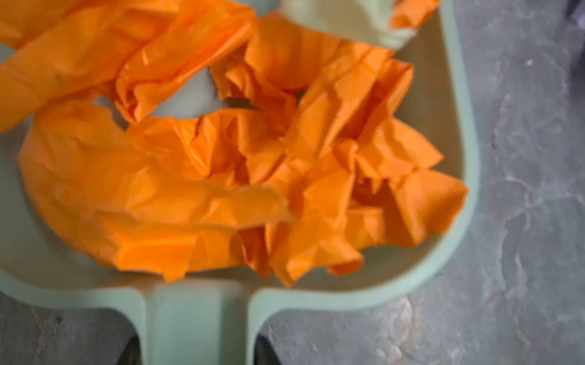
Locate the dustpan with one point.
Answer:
(50, 270)

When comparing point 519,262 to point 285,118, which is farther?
point 519,262

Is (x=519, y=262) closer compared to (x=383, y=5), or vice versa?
(x=383, y=5)

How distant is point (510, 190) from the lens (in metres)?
0.142

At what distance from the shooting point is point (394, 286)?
90mm

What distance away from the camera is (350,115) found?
8.9 centimetres

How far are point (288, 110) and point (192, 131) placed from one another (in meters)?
0.029

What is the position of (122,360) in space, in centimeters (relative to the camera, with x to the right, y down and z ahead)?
(-3.7, 3.6, 7.5)

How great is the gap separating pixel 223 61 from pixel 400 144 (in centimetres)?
5.2

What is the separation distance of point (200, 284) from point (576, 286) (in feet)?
0.407

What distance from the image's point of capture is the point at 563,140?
14.4 cm

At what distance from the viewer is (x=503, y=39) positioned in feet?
0.461

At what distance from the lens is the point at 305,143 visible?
0.088 meters

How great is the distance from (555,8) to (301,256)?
0.414 feet

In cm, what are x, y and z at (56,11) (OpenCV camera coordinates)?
(-4.3, -3.0, 5.6)

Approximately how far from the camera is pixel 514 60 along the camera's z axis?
141 mm

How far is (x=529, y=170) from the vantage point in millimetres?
143
